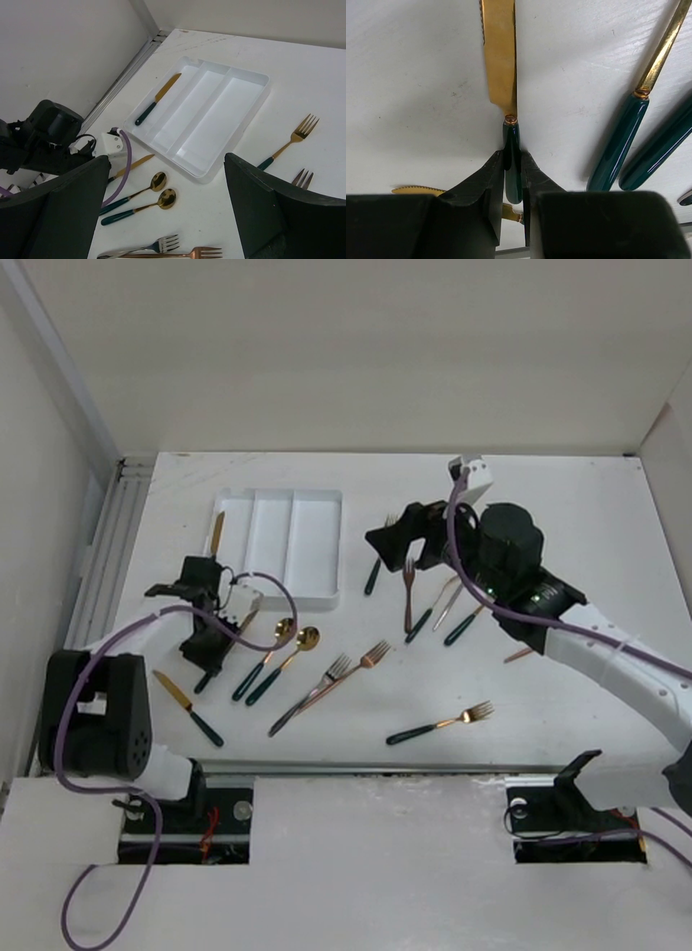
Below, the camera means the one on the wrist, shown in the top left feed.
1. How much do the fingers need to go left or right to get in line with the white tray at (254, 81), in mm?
192 mm right.
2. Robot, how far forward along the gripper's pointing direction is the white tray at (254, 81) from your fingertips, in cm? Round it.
Approximately 32 cm.
